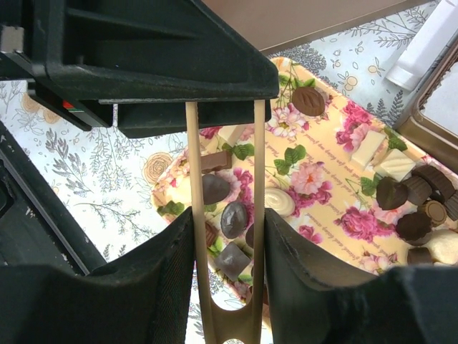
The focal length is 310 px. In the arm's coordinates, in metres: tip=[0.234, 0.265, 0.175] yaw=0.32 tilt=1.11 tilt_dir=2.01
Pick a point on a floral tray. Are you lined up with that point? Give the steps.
Floral tray: pixel (315, 175)
Spot straight below the gripper: (269, 230)
Offset right in the picture ≈ 0.048 m
Offset up in the picture ≈ 0.052 m
Picture right, in the arm's axes = (cos(yaw), sin(yaw)) = (cos(0.32), sin(0.32)) = (0.949, 0.315)
Picture up, in the arm's axes = (-sin(yaw), cos(yaw)) = (-0.315, 0.949)
Move = offset right * picture right + offset up * picture up = 0.048 * (0.949, 0.315) + 0.052 * (-0.315, 0.949) = (0.029, 0.064) m
Target = tip + move = (0.234, 0.265) + (0.029, 0.064) = (0.263, 0.329) m
Distance to move = sqrt(0.029^2 + 0.064^2) = 0.070 m
Lined up (within 0.02 m)? 0.070 >= 0.02, so no
